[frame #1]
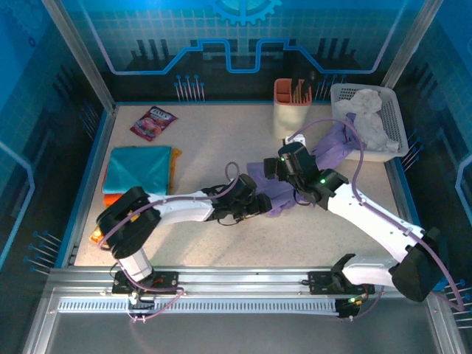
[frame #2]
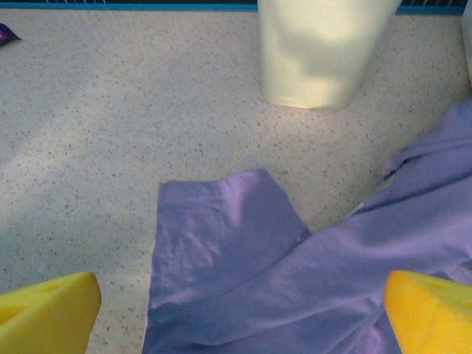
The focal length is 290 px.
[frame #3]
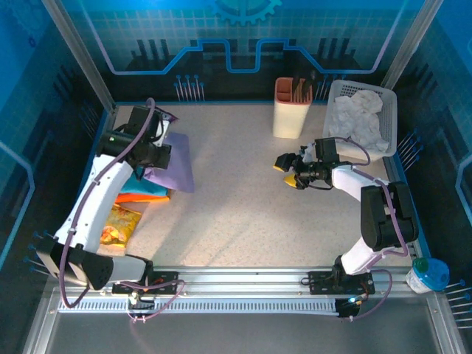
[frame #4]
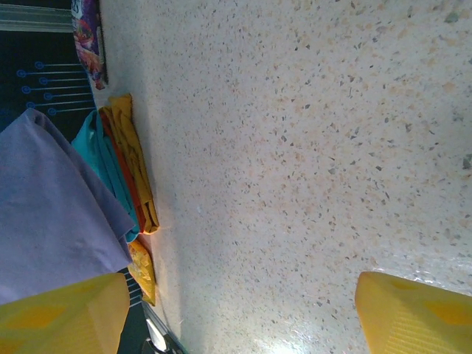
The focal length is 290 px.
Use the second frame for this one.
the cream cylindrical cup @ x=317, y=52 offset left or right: Right by 7.6 cm.
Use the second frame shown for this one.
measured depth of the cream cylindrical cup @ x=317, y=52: 28.2 cm.
